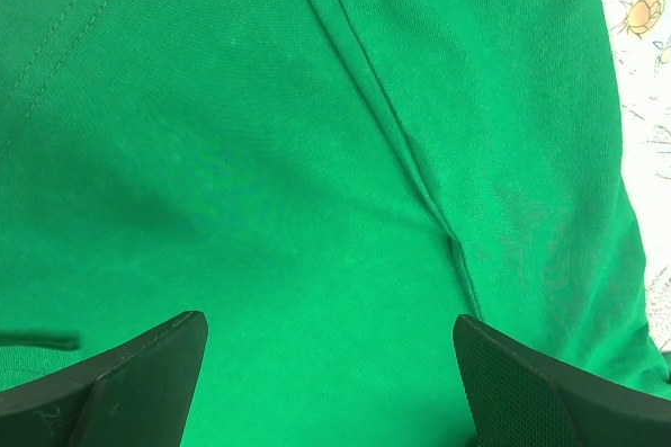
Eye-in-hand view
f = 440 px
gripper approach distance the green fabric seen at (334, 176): 2.6 inches
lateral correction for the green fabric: right: 0.1 inches
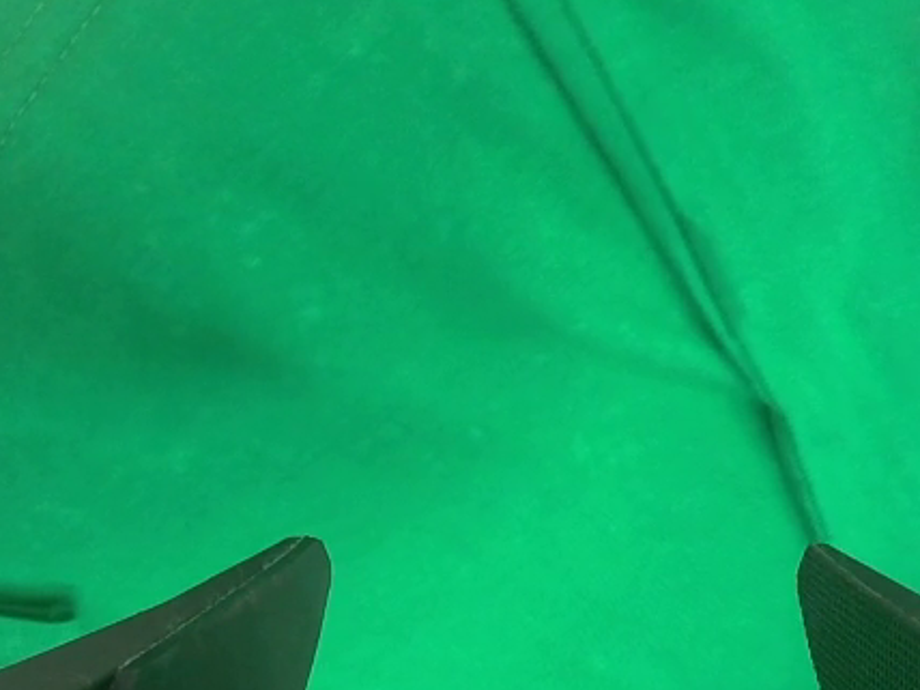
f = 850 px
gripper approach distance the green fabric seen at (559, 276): 2.7 inches
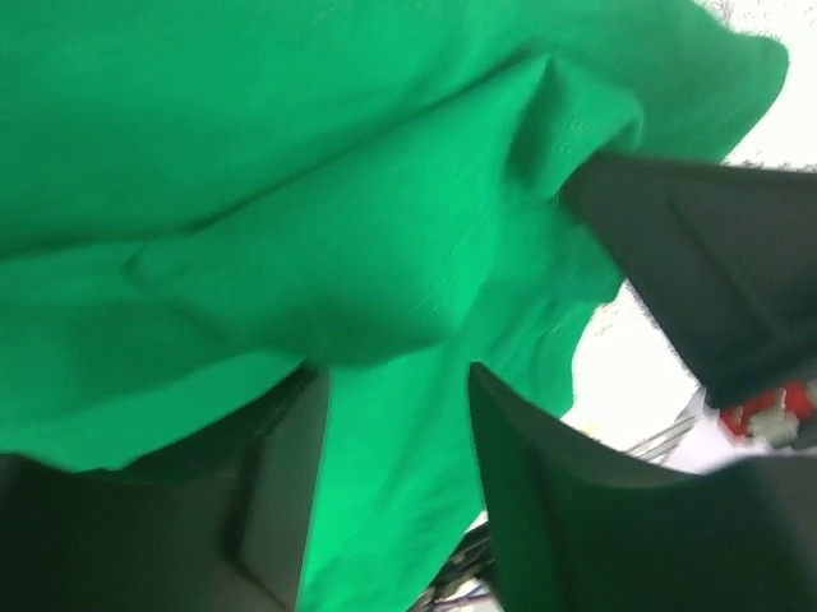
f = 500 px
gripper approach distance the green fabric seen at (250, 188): 0.7 inches
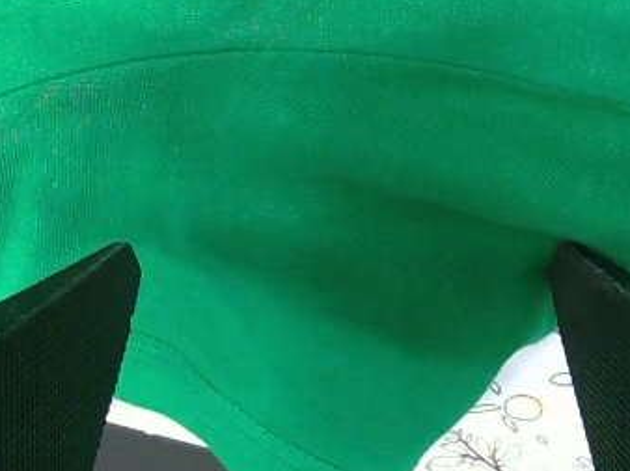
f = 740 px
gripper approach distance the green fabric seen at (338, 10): 0.8 inches
